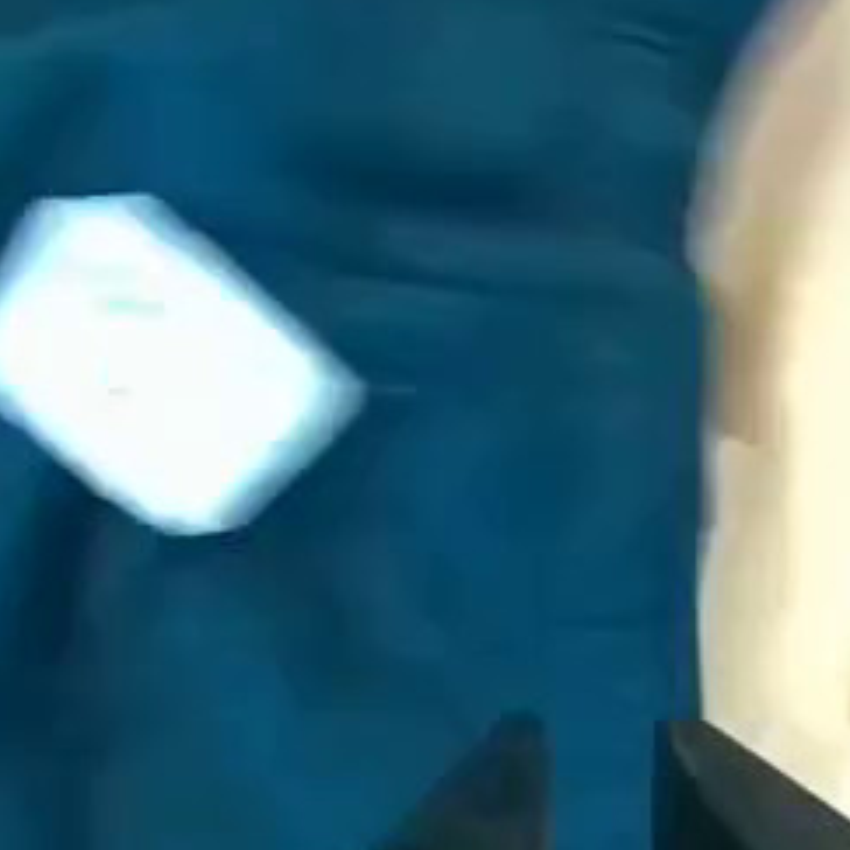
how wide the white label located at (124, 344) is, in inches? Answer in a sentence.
Width-wise, the white label located at (124, 344) comes in at 2.3 in.
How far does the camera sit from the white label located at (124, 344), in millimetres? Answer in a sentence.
Looking through the camera, the white label located at (124, 344) is about 190 mm away.
